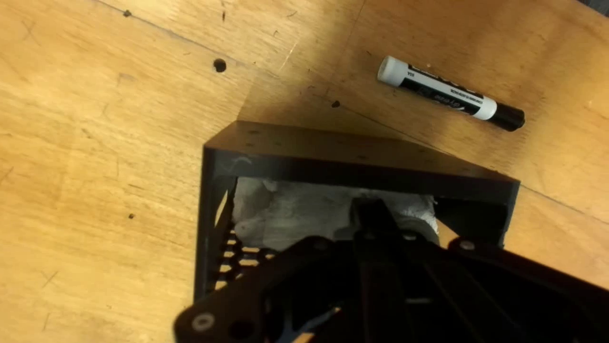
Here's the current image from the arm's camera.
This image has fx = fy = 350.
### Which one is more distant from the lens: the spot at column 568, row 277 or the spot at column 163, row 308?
the spot at column 163, row 308

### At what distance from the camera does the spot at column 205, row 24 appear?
24.6 cm

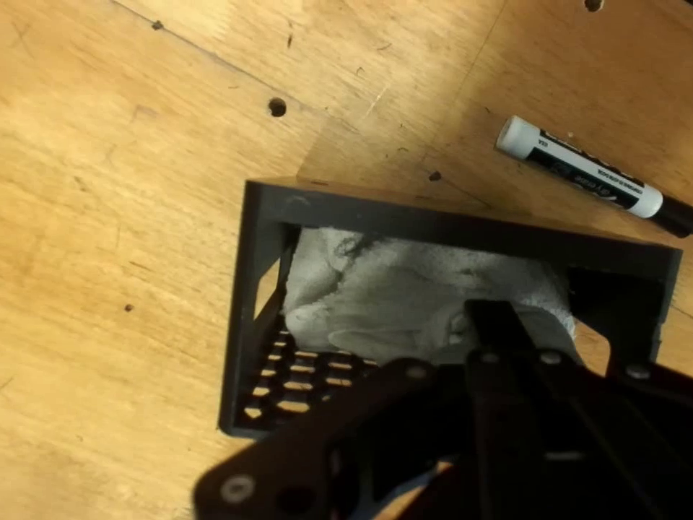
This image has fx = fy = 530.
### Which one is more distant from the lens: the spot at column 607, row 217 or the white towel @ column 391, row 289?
the spot at column 607, row 217

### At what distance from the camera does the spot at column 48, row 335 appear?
30.1 cm

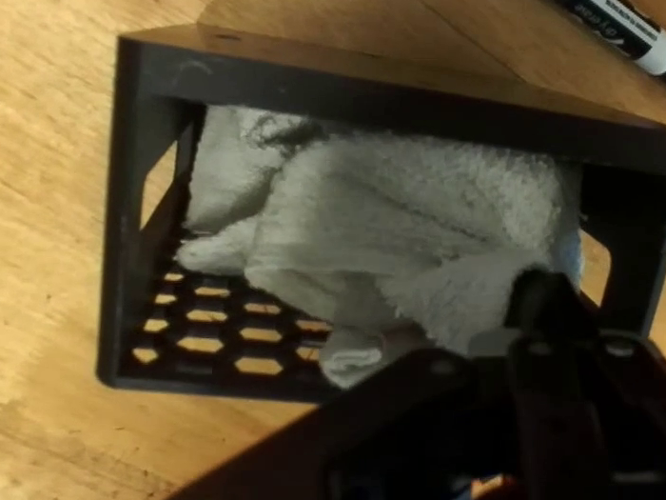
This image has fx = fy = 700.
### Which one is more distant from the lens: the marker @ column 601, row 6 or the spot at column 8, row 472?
the spot at column 8, row 472

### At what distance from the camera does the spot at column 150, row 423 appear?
32.1 cm

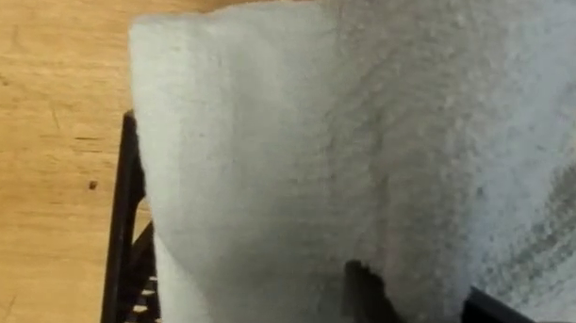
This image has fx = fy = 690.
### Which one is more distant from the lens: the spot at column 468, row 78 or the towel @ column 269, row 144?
the towel @ column 269, row 144

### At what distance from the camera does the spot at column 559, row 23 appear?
14.8 cm

